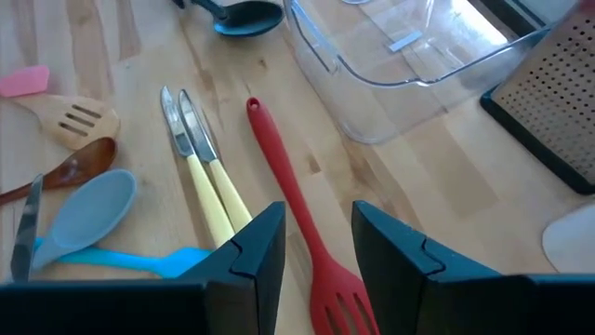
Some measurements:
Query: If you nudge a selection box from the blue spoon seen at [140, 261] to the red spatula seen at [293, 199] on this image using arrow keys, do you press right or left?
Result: Right
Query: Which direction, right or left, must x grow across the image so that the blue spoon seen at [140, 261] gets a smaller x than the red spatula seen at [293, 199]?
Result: Right
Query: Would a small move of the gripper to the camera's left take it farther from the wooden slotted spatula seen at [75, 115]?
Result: No
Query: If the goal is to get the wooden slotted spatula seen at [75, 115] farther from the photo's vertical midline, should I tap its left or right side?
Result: Right
